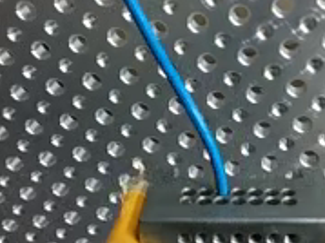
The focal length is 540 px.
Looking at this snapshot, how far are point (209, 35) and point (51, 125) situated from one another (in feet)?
0.329

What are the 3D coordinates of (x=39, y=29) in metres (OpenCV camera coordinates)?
(-0.059, -0.044, 0.274)

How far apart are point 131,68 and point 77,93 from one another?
33 mm

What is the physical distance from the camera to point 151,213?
117 millimetres

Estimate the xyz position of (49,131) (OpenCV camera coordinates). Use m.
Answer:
(-0.059, 0.005, 0.300)

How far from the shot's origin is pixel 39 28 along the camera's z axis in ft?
0.898

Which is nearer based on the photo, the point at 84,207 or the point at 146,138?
the point at 146,138

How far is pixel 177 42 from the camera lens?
0.261m

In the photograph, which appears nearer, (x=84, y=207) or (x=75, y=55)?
(x=75, y=55)

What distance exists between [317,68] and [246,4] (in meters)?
0.045

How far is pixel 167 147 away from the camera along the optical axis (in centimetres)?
28.9

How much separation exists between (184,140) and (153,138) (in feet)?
0.056

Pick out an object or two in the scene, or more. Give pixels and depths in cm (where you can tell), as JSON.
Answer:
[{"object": "black rectangular connector", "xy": [238, 213], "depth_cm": 11.4}, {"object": "thin blue cable", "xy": [158, 53]}]

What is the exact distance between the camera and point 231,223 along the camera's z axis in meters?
0.111

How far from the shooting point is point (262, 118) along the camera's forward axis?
0.268 metres

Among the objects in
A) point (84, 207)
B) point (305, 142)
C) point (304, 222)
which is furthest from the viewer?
point (84, 207)

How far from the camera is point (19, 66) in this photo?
0.286m

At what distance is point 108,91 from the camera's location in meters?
0.281
